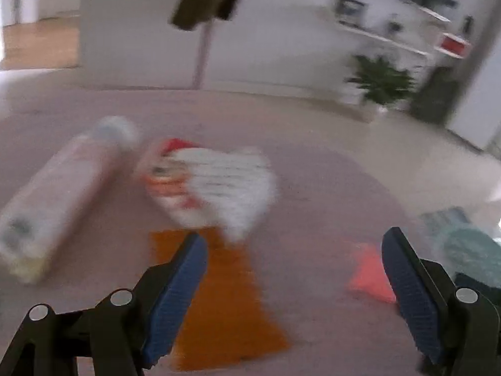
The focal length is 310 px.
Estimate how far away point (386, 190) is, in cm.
35.5
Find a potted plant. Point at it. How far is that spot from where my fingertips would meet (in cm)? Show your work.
Where the fingertips would meet: pixel (294, 237), depth ≈ 13.1 cm
Potted plant: pixel (383, 83), depth ≈ 195.0 cm
Forward = object depth − fingertip depth = 195.0 − 13.1 = 181.9 cm
Right of the fingertips ≈ 58.4 cm
Down from the fingertips ≈ -51.8 cm
Distance = √(forward² + right² + down²) = √(181.9² + 58.4² + (-51.8)²) = 197.9 cm
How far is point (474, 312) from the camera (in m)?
0.064
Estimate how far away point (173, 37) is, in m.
1.505
